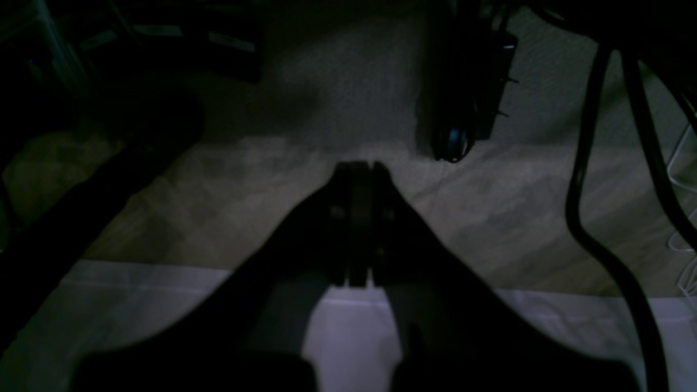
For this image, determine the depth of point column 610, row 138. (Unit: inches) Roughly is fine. Looks like 25 inches.
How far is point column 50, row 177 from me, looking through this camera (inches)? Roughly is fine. Approximately 31 inches.
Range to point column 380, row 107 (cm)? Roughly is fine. The camera is 60 centimeters from point column 380, row 107.
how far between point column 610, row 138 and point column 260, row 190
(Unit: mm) About 816 millimeters.
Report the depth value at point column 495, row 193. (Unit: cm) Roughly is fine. Estimated at 73 centimeters.
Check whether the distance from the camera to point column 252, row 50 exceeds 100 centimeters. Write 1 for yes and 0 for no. 0
